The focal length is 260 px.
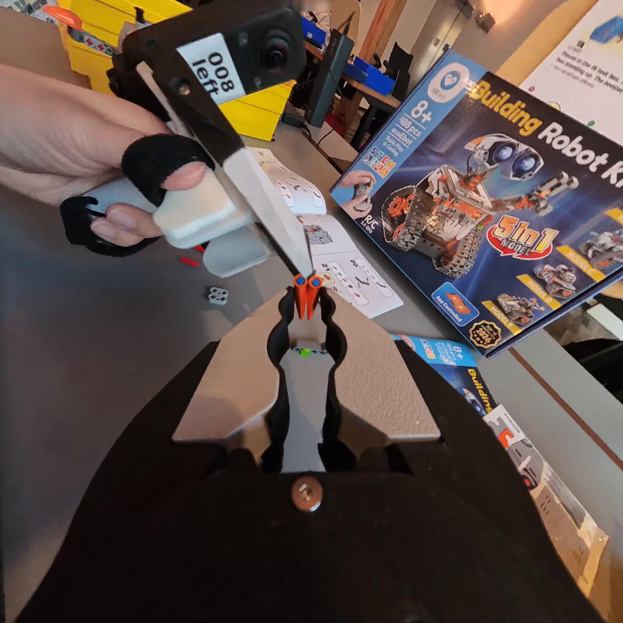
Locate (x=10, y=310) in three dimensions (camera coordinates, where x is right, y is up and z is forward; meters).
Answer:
(-0.186, 0.001, 0.161)

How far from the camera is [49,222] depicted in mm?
210

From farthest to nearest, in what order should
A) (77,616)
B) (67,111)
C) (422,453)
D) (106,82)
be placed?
1. (106,82)
2. (67,111)
3. (422,453)
4. (77,616)

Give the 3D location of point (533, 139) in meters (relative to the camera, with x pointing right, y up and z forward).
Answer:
(0.241, 0.187, 0.284)

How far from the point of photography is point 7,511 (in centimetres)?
11.5

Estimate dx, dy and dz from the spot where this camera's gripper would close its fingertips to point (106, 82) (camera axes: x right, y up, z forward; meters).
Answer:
(-0.258, 0.277, 0.178)

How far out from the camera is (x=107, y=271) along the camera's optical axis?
0.670 ft

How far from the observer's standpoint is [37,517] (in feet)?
0.38

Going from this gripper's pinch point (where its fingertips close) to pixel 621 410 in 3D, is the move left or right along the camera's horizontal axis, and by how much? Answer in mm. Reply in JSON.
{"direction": "right", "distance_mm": 495}

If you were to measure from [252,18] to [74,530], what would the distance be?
23.7cm

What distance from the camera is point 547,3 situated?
4.78 m

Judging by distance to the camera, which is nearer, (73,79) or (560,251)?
(560,251)

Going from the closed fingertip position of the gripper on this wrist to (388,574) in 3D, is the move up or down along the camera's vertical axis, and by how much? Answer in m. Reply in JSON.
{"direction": "down", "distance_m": 0.054}

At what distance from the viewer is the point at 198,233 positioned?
0.13 metres

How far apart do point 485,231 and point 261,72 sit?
277 mm

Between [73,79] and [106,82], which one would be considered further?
[73,79]

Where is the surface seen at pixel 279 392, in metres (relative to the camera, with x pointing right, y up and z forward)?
(-0.009, -0.023, 0.075)

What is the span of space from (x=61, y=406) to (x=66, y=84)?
0.543ft

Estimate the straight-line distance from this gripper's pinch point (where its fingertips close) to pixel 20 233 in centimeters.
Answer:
22.3

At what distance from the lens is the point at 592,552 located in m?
0.23

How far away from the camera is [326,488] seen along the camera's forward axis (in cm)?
5.1

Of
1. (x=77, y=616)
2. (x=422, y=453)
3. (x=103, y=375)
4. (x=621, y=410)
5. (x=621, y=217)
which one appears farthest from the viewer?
(x=621, y=410)

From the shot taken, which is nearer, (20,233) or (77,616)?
(77,616)

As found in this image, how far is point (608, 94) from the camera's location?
306mm

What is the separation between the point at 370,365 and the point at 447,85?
0.42 metres

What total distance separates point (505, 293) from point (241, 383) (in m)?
0.33

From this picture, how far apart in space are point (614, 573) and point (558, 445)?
10.6 cm
